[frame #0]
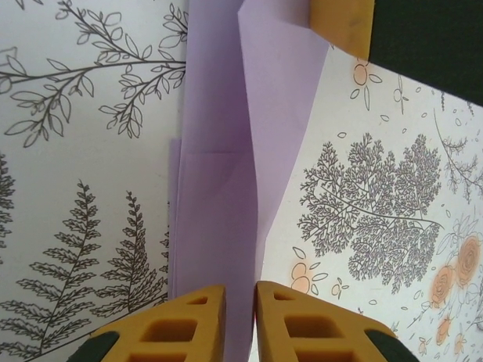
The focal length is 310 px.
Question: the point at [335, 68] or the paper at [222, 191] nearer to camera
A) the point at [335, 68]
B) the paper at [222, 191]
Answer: B

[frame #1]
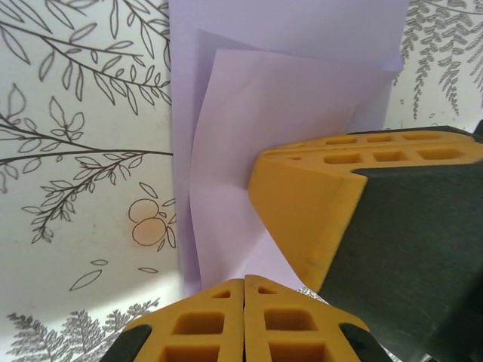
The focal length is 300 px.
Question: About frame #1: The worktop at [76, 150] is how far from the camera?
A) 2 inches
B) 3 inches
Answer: B

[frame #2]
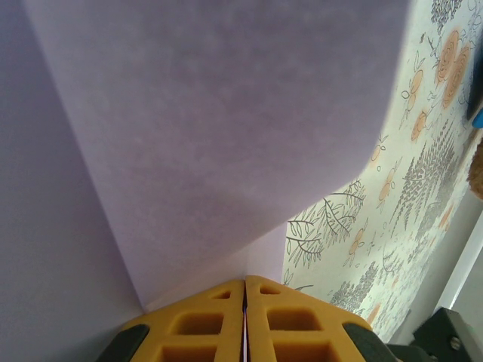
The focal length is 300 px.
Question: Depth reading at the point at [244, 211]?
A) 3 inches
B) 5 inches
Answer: A

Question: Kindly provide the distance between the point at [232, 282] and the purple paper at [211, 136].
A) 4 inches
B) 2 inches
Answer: B

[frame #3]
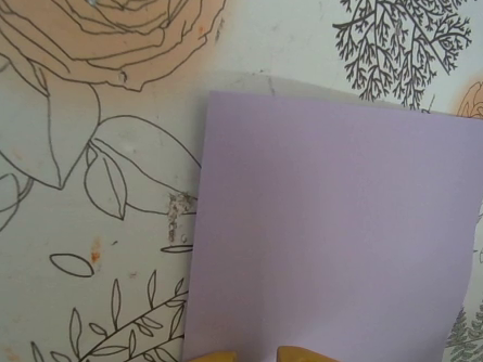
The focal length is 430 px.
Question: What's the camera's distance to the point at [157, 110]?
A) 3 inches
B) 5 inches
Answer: A

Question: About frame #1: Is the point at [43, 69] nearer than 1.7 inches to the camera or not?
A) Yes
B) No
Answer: B

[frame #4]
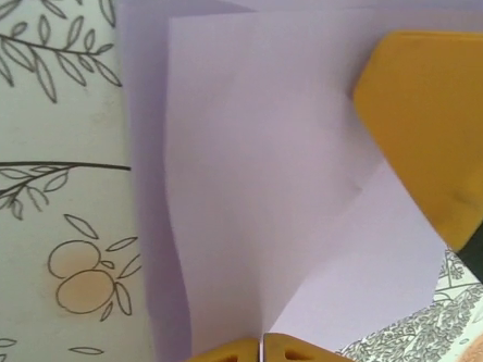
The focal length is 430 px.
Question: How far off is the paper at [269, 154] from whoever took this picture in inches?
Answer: 3 inches

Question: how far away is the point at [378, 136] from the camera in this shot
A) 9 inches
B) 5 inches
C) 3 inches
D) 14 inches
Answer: C

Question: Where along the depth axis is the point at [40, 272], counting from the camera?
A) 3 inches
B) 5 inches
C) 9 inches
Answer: A

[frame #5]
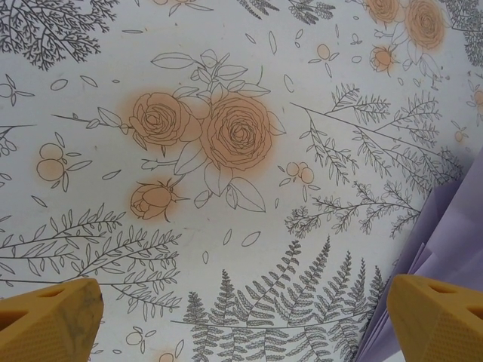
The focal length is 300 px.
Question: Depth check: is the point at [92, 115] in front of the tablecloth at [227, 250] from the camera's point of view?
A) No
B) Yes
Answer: B

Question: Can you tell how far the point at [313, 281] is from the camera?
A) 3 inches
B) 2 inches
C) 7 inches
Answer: C

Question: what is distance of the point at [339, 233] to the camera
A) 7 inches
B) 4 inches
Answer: A

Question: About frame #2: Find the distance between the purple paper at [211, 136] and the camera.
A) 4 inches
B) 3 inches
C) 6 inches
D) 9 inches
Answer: B

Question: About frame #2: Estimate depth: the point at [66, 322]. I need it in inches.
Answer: 2 inches

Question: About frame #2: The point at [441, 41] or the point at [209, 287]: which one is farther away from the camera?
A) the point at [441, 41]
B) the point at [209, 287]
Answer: A

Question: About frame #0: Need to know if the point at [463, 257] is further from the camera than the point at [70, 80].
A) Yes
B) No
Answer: A

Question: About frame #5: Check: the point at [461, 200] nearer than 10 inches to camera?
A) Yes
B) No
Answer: A

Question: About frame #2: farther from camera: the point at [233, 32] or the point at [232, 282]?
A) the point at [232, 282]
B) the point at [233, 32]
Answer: A

